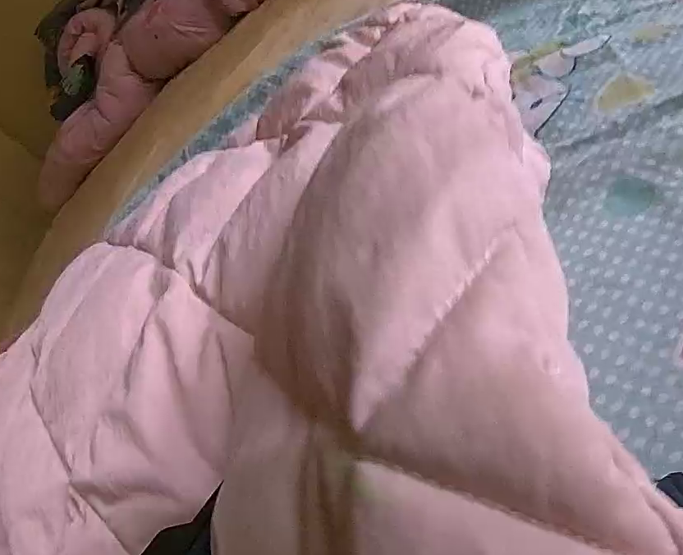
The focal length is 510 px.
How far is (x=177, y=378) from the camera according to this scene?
12.7 centimetres

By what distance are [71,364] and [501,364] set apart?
154 mm

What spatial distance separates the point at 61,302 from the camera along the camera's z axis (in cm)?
20.5

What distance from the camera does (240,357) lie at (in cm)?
12.4

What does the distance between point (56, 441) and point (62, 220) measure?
4.540ft

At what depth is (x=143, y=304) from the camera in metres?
0.158

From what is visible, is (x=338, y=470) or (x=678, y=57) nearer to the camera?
(x=338, y=470)

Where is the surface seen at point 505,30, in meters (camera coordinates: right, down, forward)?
(0.104, -0.177, 0.311)

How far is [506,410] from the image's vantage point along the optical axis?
62mm

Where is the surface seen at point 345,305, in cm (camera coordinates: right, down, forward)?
(0.1, 0.4, 8.1)

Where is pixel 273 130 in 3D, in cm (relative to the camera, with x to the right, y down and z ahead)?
(-3.0, -6.1, 20.5)

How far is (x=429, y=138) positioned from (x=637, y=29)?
22.8 centimetres

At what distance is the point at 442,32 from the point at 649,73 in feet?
0.401

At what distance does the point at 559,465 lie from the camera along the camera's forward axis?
0.185 ft

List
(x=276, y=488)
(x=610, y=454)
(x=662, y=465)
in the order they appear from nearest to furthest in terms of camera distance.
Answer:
1. (x=610, y=454)
2. (x=276, y=488)
3. (x=662, y=465)

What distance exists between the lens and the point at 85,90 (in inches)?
54.27

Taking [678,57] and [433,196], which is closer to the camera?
[433,196]

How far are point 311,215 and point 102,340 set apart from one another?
0.102m

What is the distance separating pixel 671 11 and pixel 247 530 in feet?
1.031

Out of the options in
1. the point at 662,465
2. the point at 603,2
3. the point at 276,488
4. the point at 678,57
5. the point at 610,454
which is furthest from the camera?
the point at 603,2

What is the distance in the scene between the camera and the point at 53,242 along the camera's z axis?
47.53 inches

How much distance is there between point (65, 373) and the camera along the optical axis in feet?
0.528
